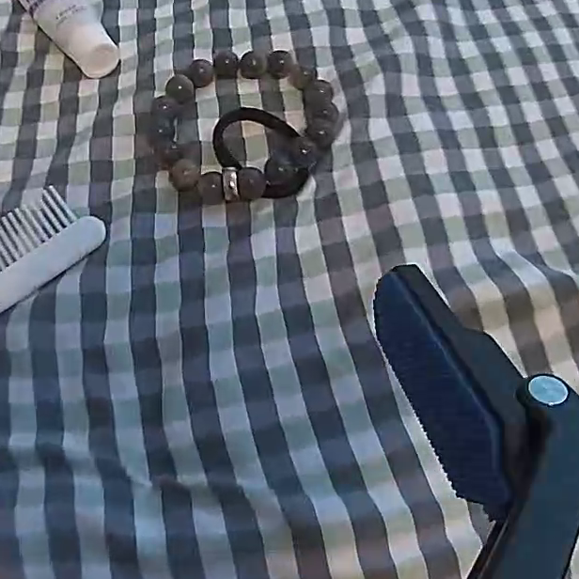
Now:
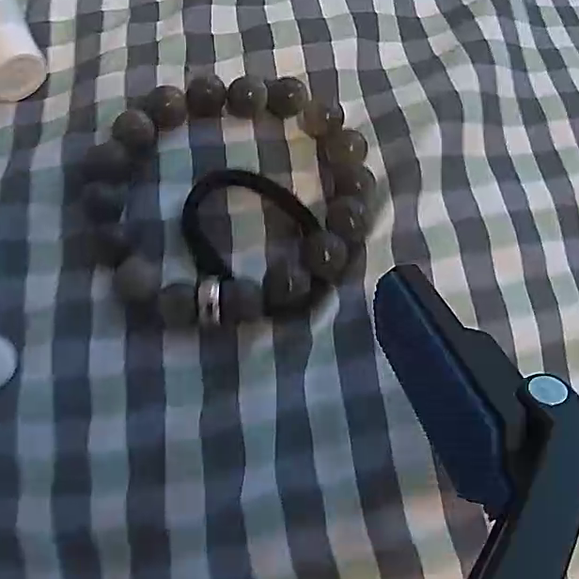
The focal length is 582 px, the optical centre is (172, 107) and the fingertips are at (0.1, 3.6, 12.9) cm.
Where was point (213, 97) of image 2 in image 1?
[231, 65]
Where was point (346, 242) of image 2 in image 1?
[318, 145]
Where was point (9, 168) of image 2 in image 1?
[97, 117]
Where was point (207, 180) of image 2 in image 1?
[228, 116]
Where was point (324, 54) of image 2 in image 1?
[306, 36]
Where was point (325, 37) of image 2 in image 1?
[306, 25]
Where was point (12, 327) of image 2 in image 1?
[102, 211]
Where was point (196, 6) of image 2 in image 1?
[218, 10]
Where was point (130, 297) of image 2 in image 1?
[180, 184]
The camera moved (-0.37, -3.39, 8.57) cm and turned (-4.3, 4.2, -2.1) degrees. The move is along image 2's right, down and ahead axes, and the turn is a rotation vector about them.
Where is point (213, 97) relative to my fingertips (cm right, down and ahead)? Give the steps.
Same point in image 1: (231, 65)
Lens distortion: small
With the camera's turn undone = (231, 65) rotated by (4.3, -4.2, 2.1) degrees = (191, 22)
Shift in y = 22 - 97 = -75 px
Pixels from centre = 22 - 107 = -85 px
Depth = (focal length × move down - pixels from centre × move ahead) / shift = (582 × (-3.39) - (-85) × 8.57) / (-75) = (-1972.98 - (-728.45)) / (-75) = -1244.53 / (-75) = 16.6 cm
Right of the camera = (x - centre x) × depth / focal length = (213 - 172) × 16.6 / 582 = 1.2 cm
Down from the camera = (y - centre y) × depth / focal length = (97 - 107) × 16.6 / 582 = -0.3 cm
From the fingertips = (right, down, depth) - fingertips = (1.2, -0.3, 16.6) - (0.1, 3.6, 12.9) = (1.1, -3.9, 3.7) cm
Between the fingers? no
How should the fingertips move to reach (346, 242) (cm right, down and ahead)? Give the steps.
Same point in image 1: (318, 145)
Lens distortion: small
With the camera's turn undone = (318, 145) rotated by (4.3, -4.2, 2.1) degrees = (272, 105)
Shift in y = 105 - 242 = -137 px
Pixels from centre = 105 - 107 = -2 px
Depth = (focal length × move down - pixels from centre × move ahead) / shift = (582 × (-3.39) - (-2) × 8.57) / (-137) = (-1972.98 - (-17.14)) / (-137) = -1955.84 / (-137) = 14.3 cm
Right of the camera ≈ 4.5 cm
Down from the camera ≈ 3.5 cm
From the fingertips = (right, down, depth) - fingertips = (4.5, 3.5, 14.3) - (0.1, 3.6, 12.9) = (4.4, -0.1, 1.4) cm
Between the fingers? maybe
